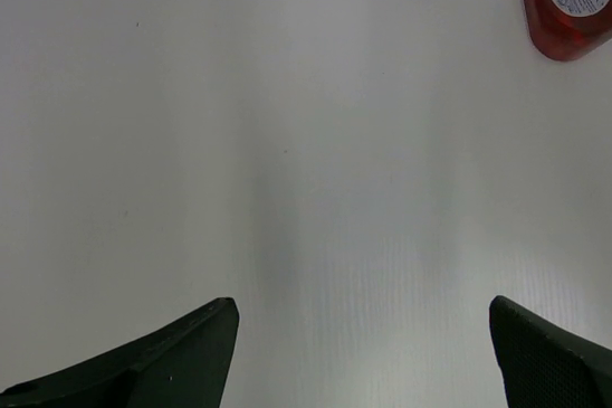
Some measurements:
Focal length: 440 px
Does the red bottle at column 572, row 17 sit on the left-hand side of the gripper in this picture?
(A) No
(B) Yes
(A)
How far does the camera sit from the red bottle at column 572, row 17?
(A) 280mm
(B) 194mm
(A)
